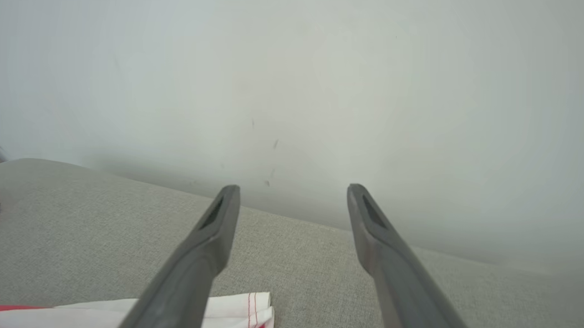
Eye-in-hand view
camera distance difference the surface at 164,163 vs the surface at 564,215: 260 millimetres.
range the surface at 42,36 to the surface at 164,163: 296 millimetres.
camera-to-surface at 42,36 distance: 461 millimetres.
